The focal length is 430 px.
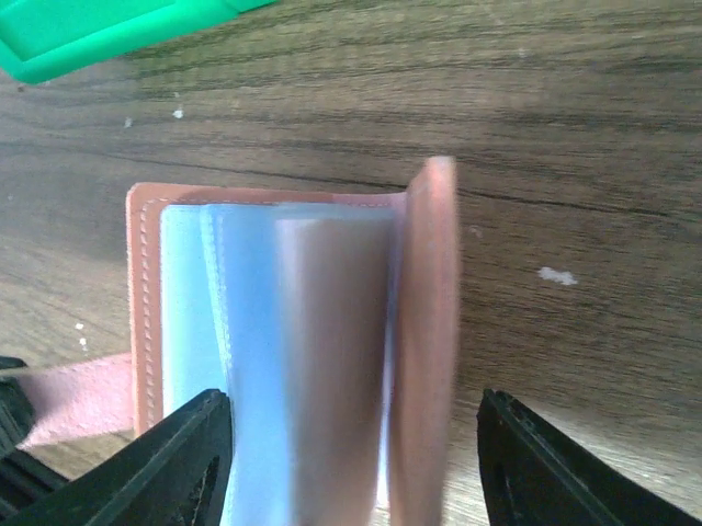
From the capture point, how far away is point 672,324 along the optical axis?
0.352 ft

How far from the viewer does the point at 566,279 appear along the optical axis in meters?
0.12

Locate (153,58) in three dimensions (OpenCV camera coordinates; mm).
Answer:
(-86, -90, 186)

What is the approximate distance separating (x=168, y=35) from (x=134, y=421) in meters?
0.12

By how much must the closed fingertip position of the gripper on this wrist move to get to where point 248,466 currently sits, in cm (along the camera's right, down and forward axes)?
(-2.4, 1.2, 0.2)

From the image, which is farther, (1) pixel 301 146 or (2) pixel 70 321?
(2) pixel 70 321

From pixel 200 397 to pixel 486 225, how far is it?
3.54 inches

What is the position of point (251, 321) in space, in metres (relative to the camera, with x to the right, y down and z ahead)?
(-0.021, 0.013, 0.093)

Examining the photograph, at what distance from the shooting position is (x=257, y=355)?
0.307 ft

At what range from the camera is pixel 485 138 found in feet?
0.41

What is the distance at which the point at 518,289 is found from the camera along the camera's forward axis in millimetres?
124

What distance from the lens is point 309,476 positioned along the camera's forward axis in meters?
0.10

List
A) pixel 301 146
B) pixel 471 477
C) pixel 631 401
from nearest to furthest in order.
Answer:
pixel 631 401 < pixel 471 477 < pixel 301 146

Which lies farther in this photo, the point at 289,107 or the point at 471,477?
the point at 289,107

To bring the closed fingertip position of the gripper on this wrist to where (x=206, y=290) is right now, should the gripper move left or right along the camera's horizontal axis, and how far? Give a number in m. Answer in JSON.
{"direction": "left", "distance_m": 0.034}

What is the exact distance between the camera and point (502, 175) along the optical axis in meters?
0.12

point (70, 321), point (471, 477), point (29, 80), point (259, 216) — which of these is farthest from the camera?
point (70, 321)

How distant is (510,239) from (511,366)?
0.04 m

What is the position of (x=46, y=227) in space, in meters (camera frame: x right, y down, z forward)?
(-0.166, -0.020, 0.232)

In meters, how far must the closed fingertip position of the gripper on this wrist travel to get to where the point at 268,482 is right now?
0.03

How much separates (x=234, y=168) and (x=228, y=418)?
0.10m

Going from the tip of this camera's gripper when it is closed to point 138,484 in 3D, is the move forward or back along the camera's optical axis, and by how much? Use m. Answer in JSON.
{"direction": "back", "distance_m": 0.036}

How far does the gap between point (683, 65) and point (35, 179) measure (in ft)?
0.94

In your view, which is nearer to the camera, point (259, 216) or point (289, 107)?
point (259, 216)

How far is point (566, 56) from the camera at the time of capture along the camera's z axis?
0.11 meters

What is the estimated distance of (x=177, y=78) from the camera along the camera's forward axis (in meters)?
0.18

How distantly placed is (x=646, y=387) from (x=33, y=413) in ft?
0.49
